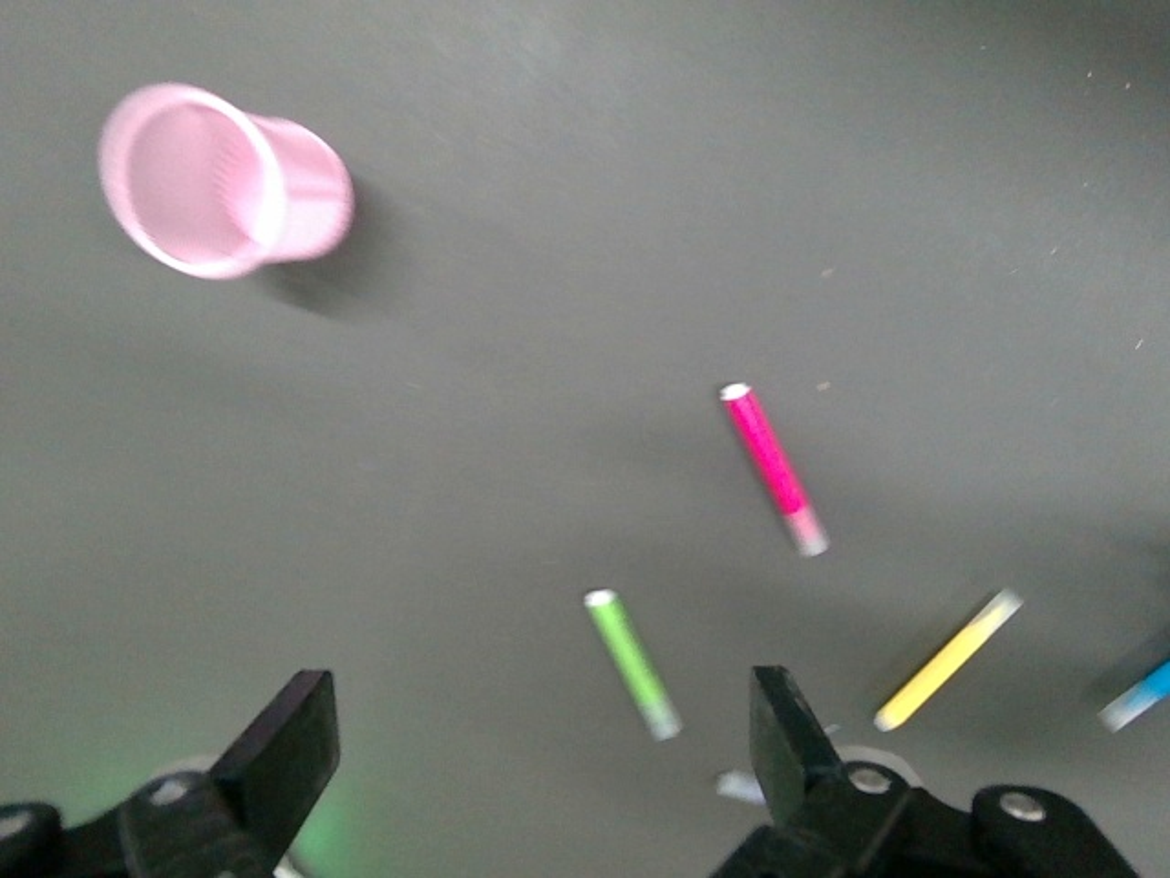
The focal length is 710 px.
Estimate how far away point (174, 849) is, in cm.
9.3
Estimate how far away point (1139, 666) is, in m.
0.502
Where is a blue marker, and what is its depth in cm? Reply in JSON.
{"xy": [1136, 708], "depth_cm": 51.1}
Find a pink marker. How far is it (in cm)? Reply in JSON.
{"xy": [744, 410], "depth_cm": 45.9}
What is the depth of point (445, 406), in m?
0.481
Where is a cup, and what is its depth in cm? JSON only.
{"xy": [222, 191], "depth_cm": 43.8}
